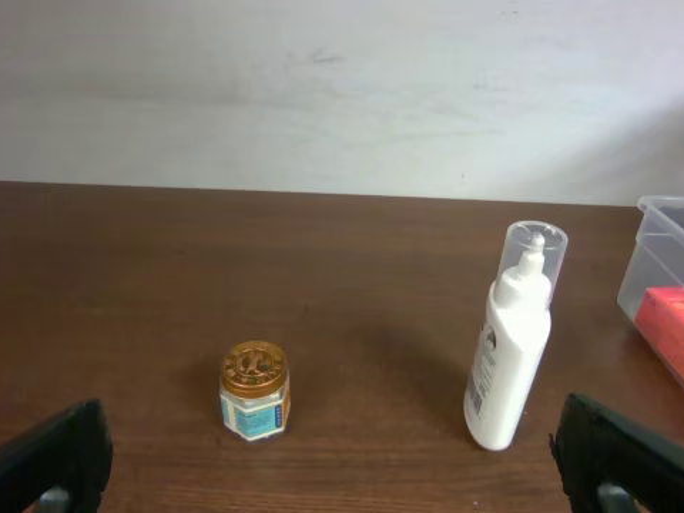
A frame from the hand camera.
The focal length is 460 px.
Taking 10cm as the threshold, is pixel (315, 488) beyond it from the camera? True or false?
true
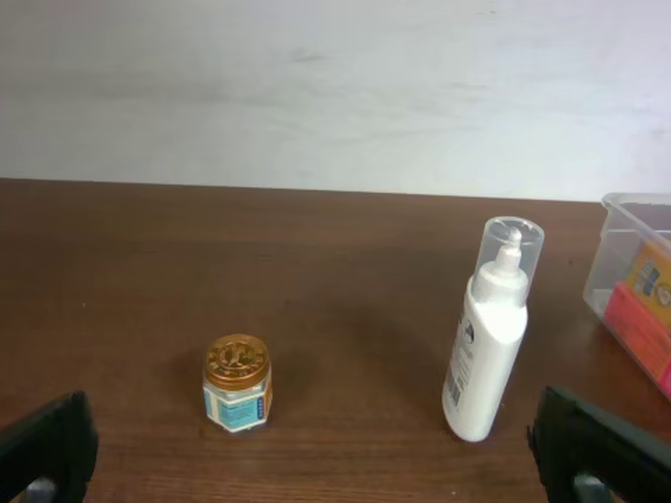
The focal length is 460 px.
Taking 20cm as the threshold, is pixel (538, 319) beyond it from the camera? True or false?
true
